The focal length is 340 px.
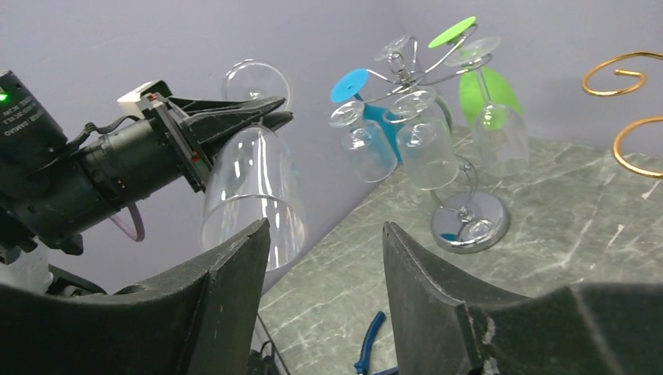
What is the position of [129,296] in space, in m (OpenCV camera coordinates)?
(-0.040, 0.021, 0.065)

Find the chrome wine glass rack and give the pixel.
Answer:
(469, 223)

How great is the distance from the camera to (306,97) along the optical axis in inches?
30.50

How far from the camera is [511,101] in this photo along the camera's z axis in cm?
52.0

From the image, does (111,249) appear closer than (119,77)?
No

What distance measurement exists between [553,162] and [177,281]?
2.484 feet

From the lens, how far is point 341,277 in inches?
28.86

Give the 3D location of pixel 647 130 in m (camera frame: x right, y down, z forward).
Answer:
(0.517, -0.093, 0.559)

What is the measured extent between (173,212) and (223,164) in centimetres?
53.2

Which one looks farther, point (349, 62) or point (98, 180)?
point (349, 62)

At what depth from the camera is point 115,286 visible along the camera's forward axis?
677 mm

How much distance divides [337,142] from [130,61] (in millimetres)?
456

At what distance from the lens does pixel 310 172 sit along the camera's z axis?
830 millimetres

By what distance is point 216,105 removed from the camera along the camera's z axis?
0.298m

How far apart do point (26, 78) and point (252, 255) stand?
0.654 metres

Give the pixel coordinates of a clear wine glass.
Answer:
(251, 196)

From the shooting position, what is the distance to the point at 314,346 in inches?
25.16

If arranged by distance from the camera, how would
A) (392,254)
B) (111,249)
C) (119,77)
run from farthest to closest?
1. (111,249)
2. (119,77)
3. (392,254)

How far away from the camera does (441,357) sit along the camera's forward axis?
65mm
